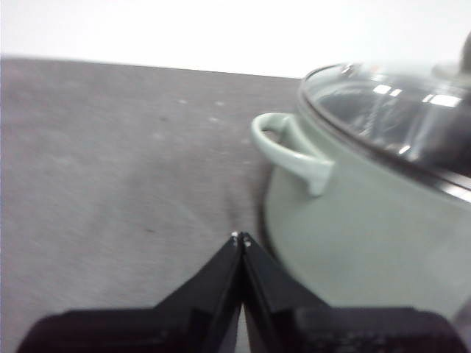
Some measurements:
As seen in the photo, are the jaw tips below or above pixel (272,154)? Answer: below
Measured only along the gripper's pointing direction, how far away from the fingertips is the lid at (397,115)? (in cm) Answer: about 19.3 centimeters
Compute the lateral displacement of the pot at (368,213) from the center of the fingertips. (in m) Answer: right: 0.070 meters
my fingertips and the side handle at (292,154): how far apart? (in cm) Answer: about 8.0 centimeters
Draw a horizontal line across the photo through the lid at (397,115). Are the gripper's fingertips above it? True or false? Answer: false
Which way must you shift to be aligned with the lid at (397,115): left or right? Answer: right
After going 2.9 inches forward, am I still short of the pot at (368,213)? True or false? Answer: false
